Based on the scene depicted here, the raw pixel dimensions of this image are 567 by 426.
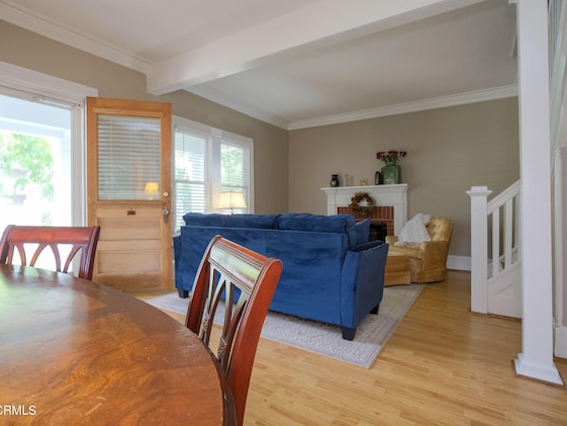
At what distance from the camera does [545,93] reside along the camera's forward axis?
5.80 feet

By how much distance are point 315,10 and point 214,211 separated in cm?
294

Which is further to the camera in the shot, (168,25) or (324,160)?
(324,160)

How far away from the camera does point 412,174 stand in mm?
5095

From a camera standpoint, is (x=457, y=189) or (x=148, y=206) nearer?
(x=148, y=206)

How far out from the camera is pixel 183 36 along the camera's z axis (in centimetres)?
306

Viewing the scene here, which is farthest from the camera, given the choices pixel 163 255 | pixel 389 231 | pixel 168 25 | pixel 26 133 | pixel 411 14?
pixel 389 231

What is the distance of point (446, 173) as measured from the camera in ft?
15.9

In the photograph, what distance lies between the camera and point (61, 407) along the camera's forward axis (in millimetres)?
364

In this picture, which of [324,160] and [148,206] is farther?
[324,160]

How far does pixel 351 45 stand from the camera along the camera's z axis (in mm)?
3247

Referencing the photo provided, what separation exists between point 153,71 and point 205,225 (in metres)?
2.05

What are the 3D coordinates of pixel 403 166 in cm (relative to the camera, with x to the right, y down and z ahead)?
(196, -76, 518)

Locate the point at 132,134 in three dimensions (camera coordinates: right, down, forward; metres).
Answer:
(-1.67, -0.87, 3.35)

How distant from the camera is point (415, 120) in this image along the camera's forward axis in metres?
5.06

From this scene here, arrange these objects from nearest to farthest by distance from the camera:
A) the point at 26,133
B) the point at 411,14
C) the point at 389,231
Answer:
the point at 411,14, the point at 26,133, the point at 389,231

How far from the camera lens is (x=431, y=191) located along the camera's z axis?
4.94 meters

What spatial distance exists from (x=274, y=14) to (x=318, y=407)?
2945 mm

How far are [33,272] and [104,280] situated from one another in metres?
2.35

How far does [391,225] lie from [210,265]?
188 inches

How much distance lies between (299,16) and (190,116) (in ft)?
7.01

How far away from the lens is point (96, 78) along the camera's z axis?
317 cm

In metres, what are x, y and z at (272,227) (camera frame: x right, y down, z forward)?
(-0.10, 0.12, 2.56)
